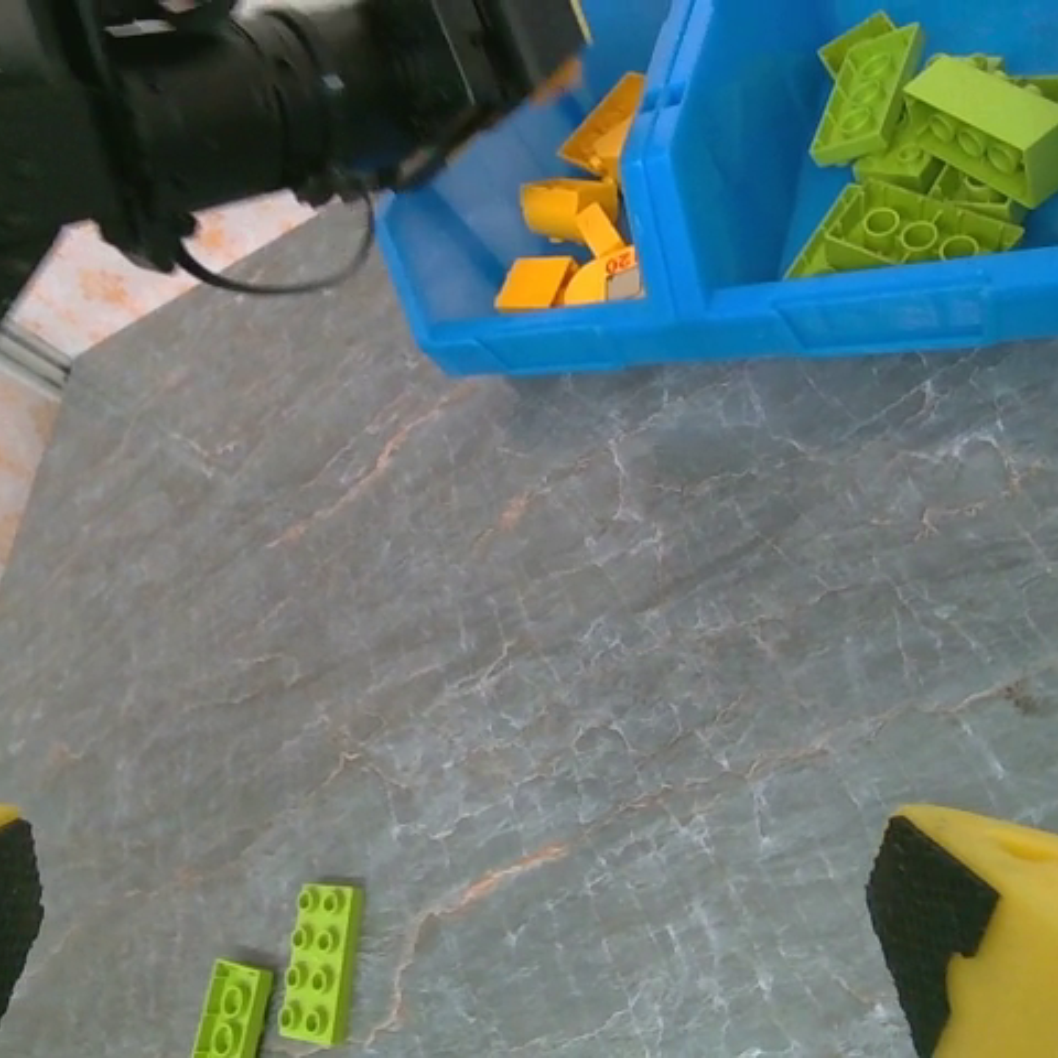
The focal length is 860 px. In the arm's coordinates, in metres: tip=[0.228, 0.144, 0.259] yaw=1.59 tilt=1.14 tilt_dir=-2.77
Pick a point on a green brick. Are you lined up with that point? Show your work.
Green brick: pixel (986, 126)
Where the gripper would land if lowered vertically: (936, 986)
Gap right in the image ≈ 0.104 m
Gap up in the image ≈ 0.269 m
Image right, in the arm's axes = (cos(yaw), sin(yaw)) = (cos(1.59), sin(1.59)) = (-0.019, 1.000)
Image up, in the arm's axes = (-sin(yaw), cos(yaw)) = (-1.000, -0.019)
Move = gap right · image right + gap up · image up = 0.104 · (-0.019, 1.000) + 0.269 · (-1.000, -0.019) = (-0.271, 0.099) m
Goal = tip + move = (0.228, 0.144) + (-0.271, 0.099) = (-0.043, 0.243) m
Length of the move = √((-0.271)² + 0.099²) = 0.289 m
Lined up (within 0.02 m)? 0.289 ≥ 0.02, so no
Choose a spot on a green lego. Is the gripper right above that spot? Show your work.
Green lego: pixel (331, 909)
Where the gripper would land if lowered vertically: (936, 986)
Gap right in the image ≈ -0.241 m
Gap up in the image ≈ 0.041 m
Image right, in the arm's axes = (cos(yaw), sin(yaw)) = (cos(1.59), sin(1.59)) = (-0.019, 1.000)
Image up, in the arm's axes = (-sin(yaw), cos(yaw)) = (-1.000, -0.019)
Move = gap right · image right + gap up · image up = -0.241 · (-0.019, 1.000) + 0.041 · (-1.000, -0.019) = (-0.036, -0.242) m
Goal = tip + move = (0.228, 0.144) + (-0.036, -0.242) = (0.192, -0.098) m
Length of the move = √((-0.036)² + (-0.242)²) = 0.245 m
Lined up (within 0.02 m)? 0.245 ≥ 0.02, so no
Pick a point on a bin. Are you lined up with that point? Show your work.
Bin: pixel (728, 192)
Where the gripper would land if lowered vertically: (936, 986)
Gap right in the image ≈ 0.015 m, ignoring height (the point only appears left of the landing spot because of the viewpoint)
Gap up in the image ≈ 0.292 m
Image right, in the arm's axes = (cos(yaw), sin(yaw)) = (cos(1.59), sin(1.59)) = (-0.019, 1.000)
Image up, in the arm's axes = (-sin(yaw), cos(yaw)) = (-1.000, -0.019)
Move = gap right · image right + gap up · image up = 0.015 · (-0.019, 1.000) + 0.292 · (-1.000, -0.019) = (-0.292, 0.009) m
Goal = tip + move = (0.228, 0.144) + (-0.292, 0.009) = (-0.064, 0.153) m
Length of the move = √((-0.292)² + 0.009²) = 0.292 m
Lined up (within 0.02 m)? 0.292 ≥ 0.02, so no
